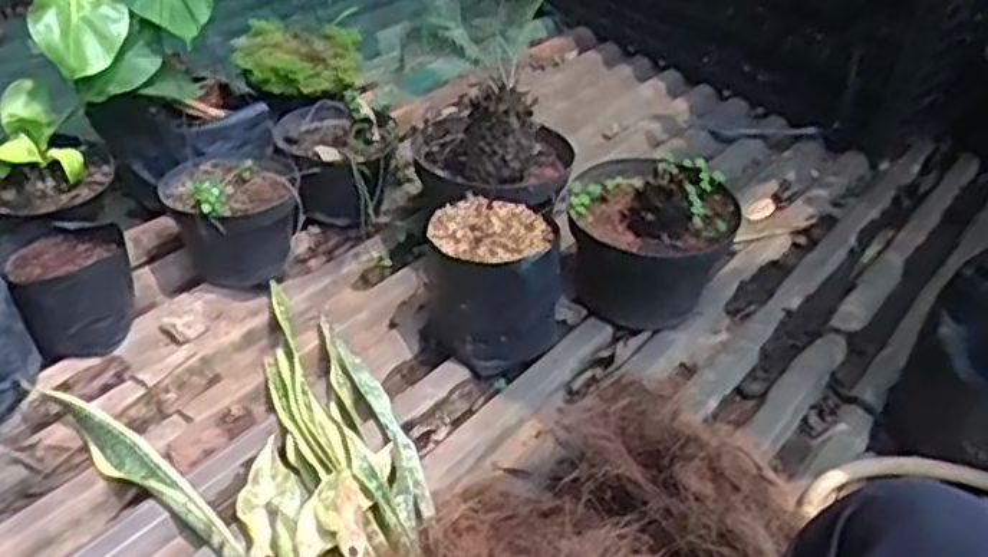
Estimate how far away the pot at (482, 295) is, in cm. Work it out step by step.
Edge pixels: (445, 205), (515, 372)
Actual size ≈ 22.3 cm
Size in the image = √((515 - 445)² + (372 - 205)²) = 181 px
Focal length ≈ 900 px
Distance = focal length · actual size / size in the image = 900 · 22.3 / 181 = 110.9 cm
